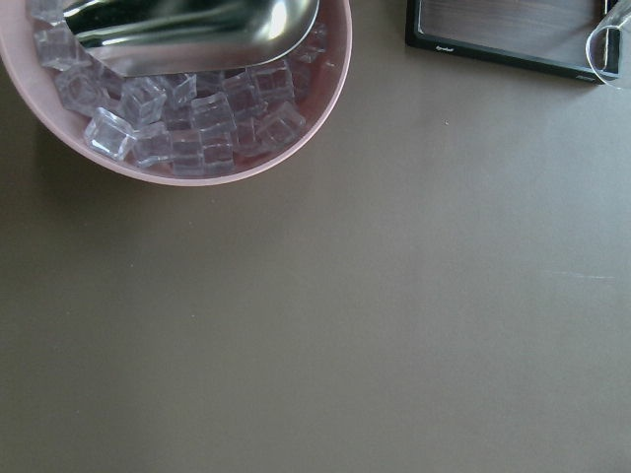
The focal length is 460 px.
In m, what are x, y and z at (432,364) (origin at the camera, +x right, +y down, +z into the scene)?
(0.097, 0.108, 0.381)

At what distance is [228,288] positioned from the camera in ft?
1.142

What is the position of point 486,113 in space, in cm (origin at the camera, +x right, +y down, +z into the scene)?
(15.2, -10.9, 40.9)

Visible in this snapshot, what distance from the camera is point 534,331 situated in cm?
40.5

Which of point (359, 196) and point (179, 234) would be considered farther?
point (359, 196)

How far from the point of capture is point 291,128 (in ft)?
0.972

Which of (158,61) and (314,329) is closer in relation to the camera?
(158,61)

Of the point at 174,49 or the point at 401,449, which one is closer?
the point at 174,49

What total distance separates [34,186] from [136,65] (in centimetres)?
12.5

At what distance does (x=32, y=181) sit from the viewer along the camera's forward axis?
1.060ft

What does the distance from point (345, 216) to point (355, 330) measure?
9.3cm

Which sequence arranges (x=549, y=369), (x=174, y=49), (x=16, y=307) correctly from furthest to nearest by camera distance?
(x=549, y=369) → (x=16, y=307) → (x=174, y=49)

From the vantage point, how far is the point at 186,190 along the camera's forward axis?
0.346 m

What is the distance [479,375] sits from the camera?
1.279 ft

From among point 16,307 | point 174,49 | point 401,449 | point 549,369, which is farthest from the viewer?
point 549,369

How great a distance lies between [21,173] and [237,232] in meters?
0.156

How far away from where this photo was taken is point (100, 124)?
0.889 ft

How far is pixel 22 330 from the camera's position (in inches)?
12.39

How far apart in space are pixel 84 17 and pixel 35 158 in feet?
0.383

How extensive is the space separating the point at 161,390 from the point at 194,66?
22.7cm

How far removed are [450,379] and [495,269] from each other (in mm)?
103

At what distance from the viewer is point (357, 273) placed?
372mm

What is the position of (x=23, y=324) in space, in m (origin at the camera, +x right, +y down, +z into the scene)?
(-0.204, 0.062, 0.315)
